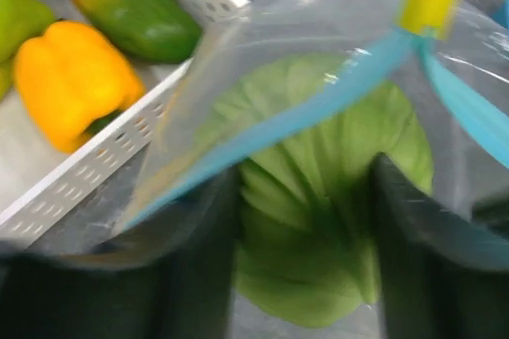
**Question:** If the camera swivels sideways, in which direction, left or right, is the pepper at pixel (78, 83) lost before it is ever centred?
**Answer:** Right

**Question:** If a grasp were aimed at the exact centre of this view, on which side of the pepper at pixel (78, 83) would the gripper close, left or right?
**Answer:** Right

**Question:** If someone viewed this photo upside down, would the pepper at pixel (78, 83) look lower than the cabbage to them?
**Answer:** Yes

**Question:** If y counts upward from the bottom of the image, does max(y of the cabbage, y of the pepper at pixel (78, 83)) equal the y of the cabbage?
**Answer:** No

